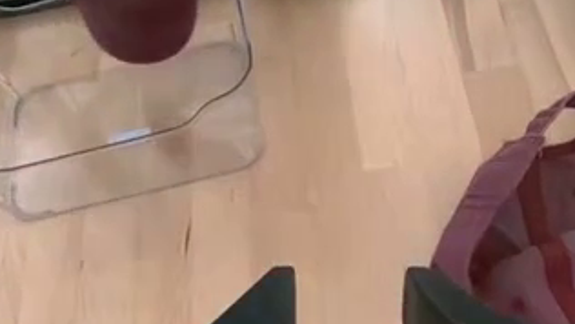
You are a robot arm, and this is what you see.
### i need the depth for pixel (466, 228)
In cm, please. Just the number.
38.7

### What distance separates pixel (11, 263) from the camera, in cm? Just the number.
50.3

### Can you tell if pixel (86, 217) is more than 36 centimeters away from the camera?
yes

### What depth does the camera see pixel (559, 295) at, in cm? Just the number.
39.0

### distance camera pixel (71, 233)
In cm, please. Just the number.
51.1

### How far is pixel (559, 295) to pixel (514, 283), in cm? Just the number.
3.1

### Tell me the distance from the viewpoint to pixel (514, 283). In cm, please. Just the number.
39.4

